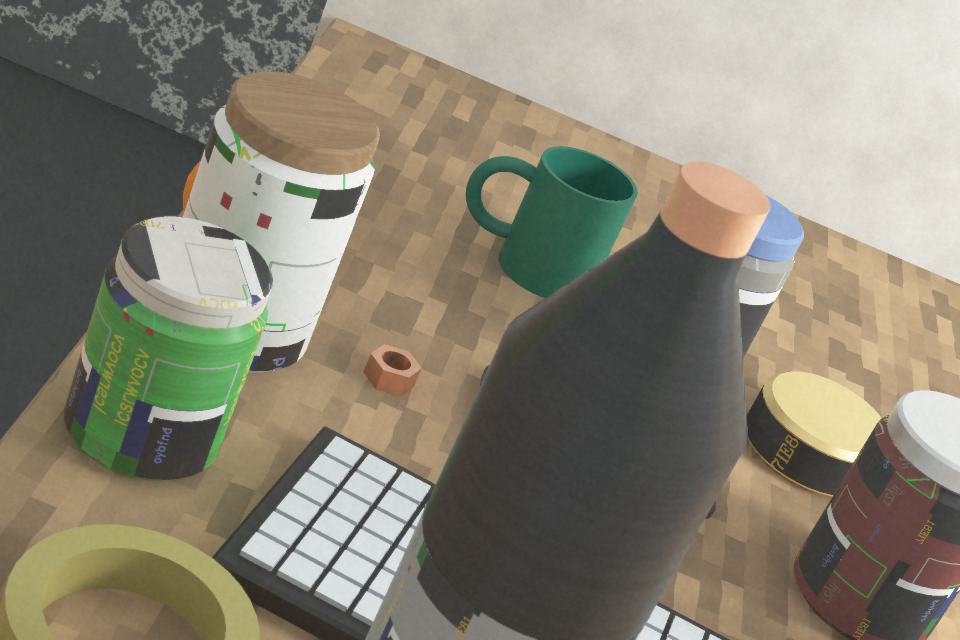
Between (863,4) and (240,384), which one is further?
(863,4)

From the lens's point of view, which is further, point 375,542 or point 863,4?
point 863,4

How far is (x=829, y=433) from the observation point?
3.304 feet

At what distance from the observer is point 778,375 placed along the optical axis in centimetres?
104.4

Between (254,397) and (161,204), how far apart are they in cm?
176.4

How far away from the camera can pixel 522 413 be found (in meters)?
0.541

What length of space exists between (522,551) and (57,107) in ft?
7.612

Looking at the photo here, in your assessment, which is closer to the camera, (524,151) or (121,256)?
(121,256)

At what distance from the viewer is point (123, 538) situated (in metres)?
0.732

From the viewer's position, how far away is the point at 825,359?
1163mm

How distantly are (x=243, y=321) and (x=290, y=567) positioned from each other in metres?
0.112

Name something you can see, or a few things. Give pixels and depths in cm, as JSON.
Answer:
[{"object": "nut", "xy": [392, 370], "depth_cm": 93.4}, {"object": "jar", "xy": [168, 348], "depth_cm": 75.9}]

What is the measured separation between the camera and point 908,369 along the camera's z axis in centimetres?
119.7

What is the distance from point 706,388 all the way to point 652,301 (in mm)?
33

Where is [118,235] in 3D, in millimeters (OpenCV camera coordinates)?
(-525, -123, 2489)

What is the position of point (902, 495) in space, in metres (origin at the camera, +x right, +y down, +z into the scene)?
(0.212, 0.088, 0.861)

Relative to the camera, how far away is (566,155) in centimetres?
110.4

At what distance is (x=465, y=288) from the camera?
3.493 ft
